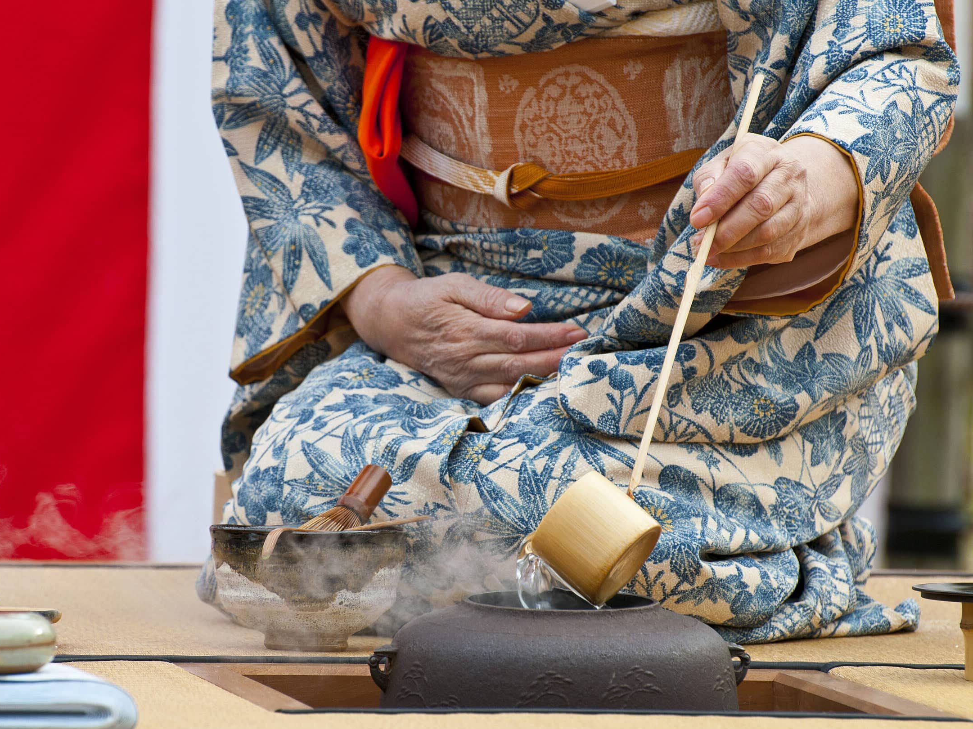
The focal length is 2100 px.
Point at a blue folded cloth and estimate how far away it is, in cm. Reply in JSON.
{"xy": [6, 705], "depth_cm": 119.2}
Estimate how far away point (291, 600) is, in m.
1.554
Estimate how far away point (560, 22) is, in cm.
172.2
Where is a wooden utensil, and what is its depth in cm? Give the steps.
Position in the image: (601, 507)
Opposite edges: (573, 590), (762, 78)
Size in pixels = √((762 - 573)² + (590 - 78)²) = 546 px
Actual size ≈ 36.1 cm
Distance from the camera = focal length · actual size / size in pixels = 2100 · 36.1 / 546 = 138.8 cm
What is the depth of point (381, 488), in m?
1.617
